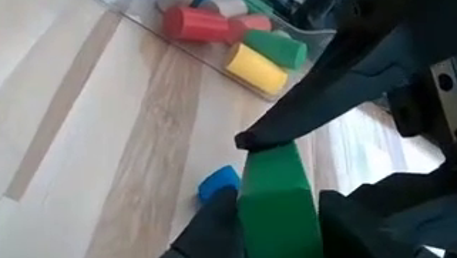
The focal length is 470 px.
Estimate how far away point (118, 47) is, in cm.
38.7
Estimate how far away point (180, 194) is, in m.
0.325
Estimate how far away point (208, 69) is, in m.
0.450
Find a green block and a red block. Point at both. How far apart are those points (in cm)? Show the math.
Green block: pixel (278, 214), depth ≈ 9.0 cm
Red block: pixel (192, 24), depth ≈ 43.3 cm
Offset in the image plane ≈ 12.4 cm
Depth offset = 43.3 - 9.0 = 34.3 cm
Distance = √(offset in the image plane² + depth offset²) = √(12.4² + 34.3²) = 36.5 cm
